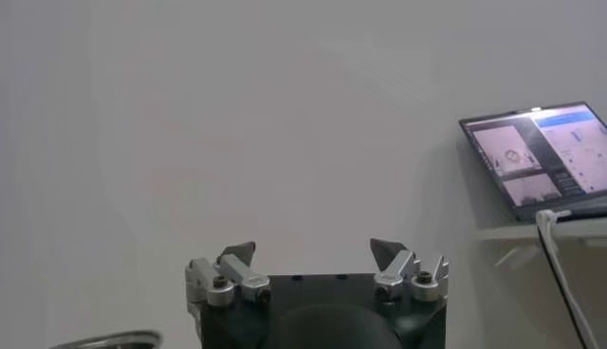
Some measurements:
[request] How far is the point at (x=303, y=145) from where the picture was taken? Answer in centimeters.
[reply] 66.4 centimeters
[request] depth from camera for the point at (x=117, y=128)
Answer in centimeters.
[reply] 63.8 centimeters
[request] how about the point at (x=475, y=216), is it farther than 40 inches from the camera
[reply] no
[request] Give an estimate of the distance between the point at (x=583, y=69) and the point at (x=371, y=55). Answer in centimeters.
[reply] 54.9 centimeters
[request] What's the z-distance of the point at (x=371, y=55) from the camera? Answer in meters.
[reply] 0.710 meters
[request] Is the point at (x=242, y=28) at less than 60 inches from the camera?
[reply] yes
